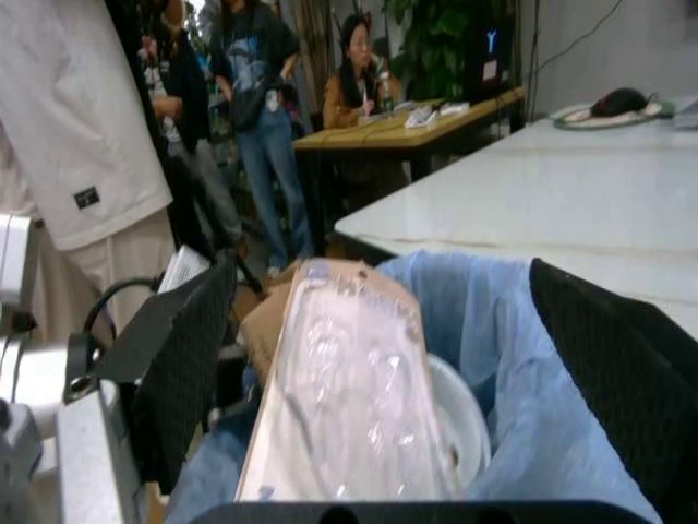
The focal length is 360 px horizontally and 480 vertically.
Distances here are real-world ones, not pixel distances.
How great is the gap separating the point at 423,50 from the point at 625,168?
229.0 cm

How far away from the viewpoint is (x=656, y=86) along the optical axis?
1.989 meters

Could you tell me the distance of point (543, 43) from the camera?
7.932 ft

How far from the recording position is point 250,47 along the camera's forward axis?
2.129 m

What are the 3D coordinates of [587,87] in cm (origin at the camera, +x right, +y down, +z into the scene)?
(158.0, -86.3, 227.5)

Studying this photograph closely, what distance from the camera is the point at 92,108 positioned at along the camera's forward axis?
0.793m

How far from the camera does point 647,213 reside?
409 mm

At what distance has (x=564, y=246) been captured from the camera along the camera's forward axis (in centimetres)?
39.8

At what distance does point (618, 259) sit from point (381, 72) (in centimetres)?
199.6

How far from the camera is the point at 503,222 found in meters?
0.486

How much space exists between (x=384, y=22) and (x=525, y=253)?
10.319 feet

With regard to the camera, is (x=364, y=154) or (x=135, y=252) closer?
(x=135, y=252)

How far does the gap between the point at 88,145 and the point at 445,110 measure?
1.271m

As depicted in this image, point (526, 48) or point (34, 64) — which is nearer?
point (34, 64)

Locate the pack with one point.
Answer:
(349, 404)

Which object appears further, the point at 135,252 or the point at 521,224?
the point at 135,252

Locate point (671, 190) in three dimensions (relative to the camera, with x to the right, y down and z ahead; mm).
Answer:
(411, -70, 439)

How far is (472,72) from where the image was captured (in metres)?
1.541
